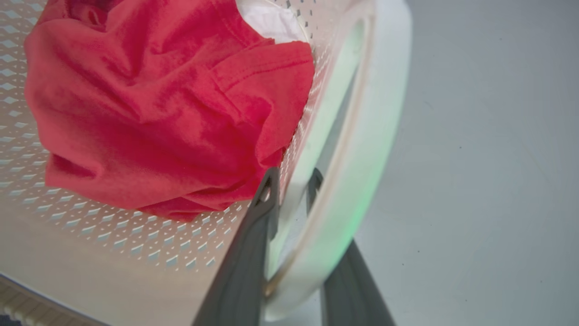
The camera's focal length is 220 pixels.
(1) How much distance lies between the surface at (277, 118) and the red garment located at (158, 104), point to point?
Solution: 8.3 cm
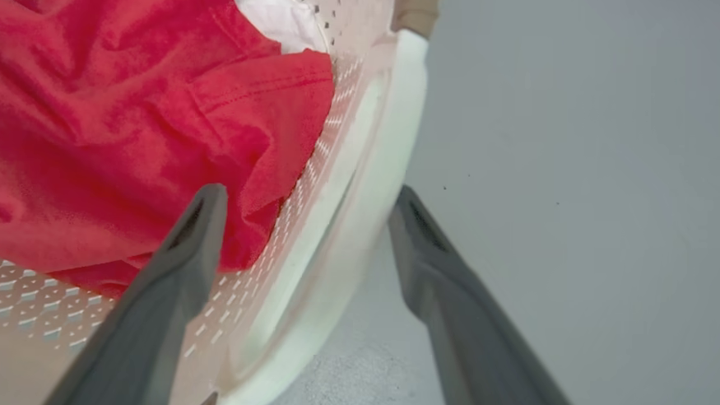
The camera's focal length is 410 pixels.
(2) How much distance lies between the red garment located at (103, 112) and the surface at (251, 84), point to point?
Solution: 7.2 cm
